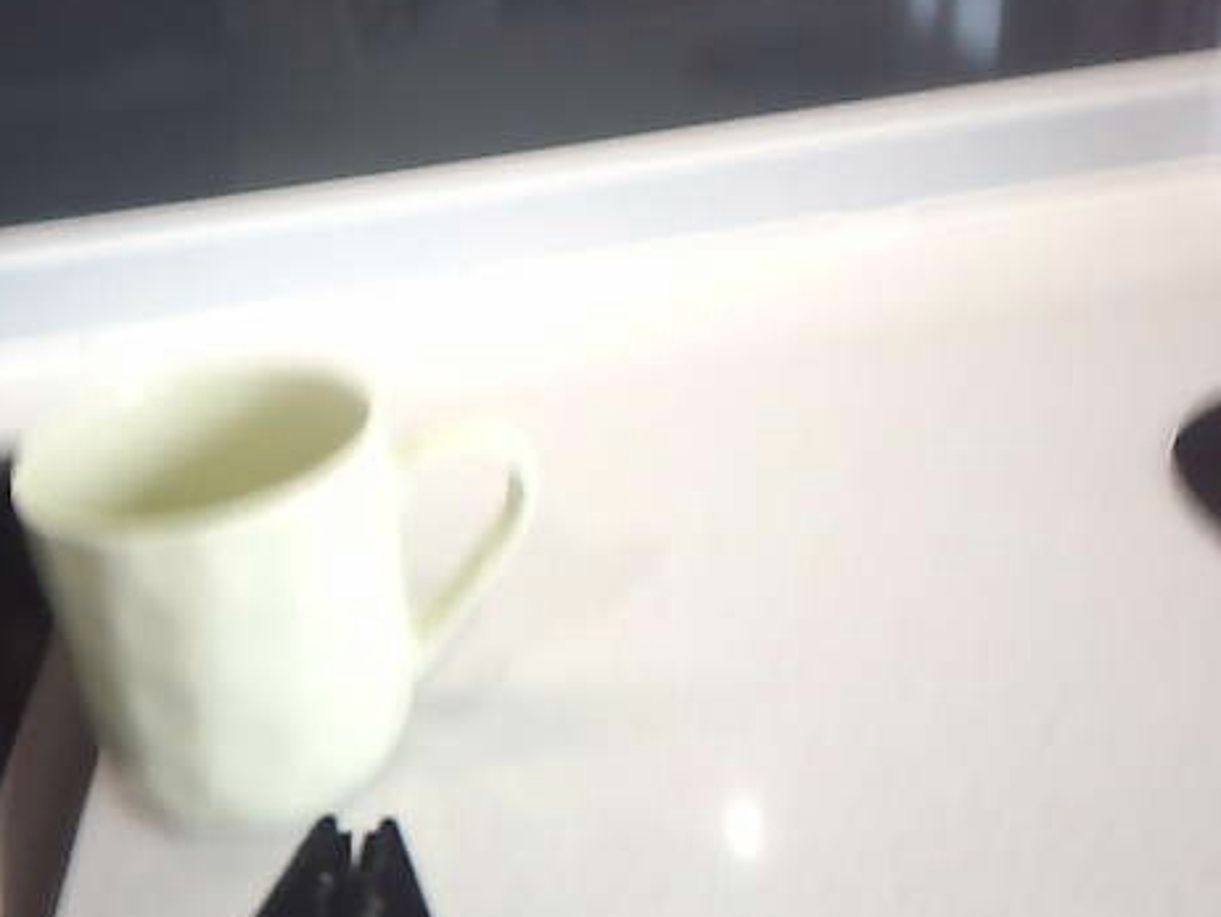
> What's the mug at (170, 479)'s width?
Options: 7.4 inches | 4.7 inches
4.7 inches
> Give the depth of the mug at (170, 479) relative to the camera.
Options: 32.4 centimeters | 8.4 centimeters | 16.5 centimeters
32.4 centimeters
